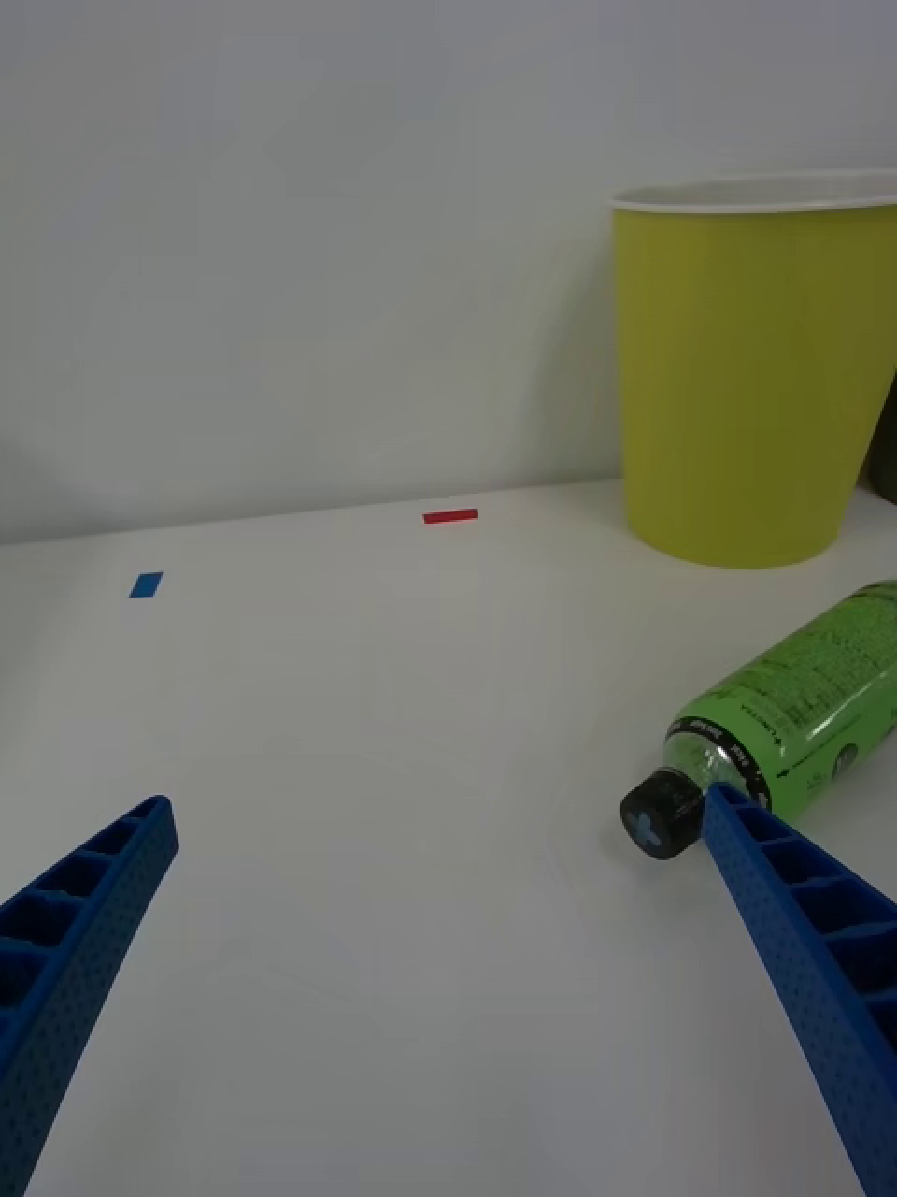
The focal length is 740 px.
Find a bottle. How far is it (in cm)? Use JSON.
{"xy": [798, 717], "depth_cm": 30.4}
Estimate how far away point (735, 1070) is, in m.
0.24
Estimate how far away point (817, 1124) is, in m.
0.23
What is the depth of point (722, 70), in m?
0.51
